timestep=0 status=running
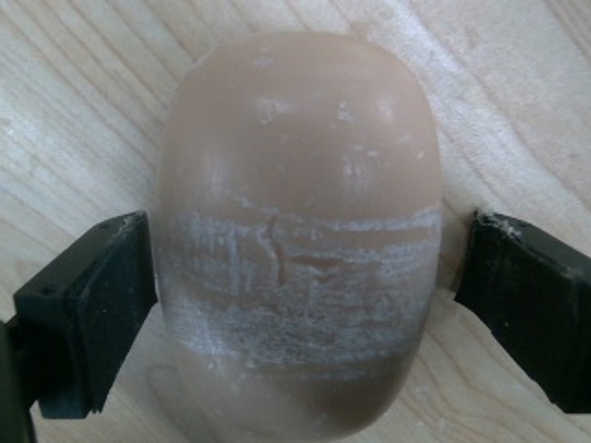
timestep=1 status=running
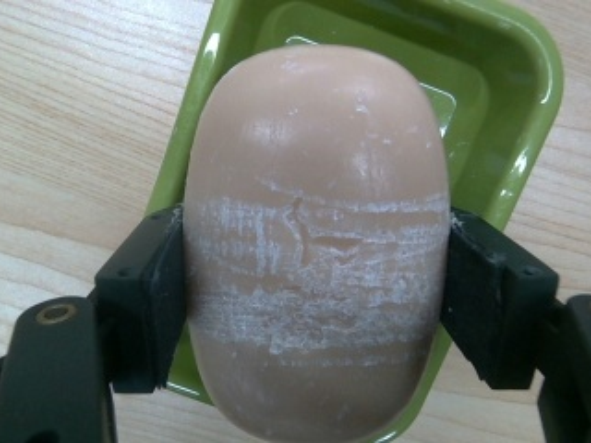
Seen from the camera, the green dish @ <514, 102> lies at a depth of eleven centimetres.
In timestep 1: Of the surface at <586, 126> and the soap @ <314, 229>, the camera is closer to the soap @ <314, 229>.
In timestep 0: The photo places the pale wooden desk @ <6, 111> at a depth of nine centimetres.
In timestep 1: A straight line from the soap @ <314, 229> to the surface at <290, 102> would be two centimetres long.
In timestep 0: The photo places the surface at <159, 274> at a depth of eight centimetres.
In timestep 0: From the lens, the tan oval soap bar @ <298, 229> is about six centimetres away.
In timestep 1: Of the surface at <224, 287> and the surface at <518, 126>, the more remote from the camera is the surface at <518, 126>.
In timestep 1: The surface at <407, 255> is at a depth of seven centimetres.
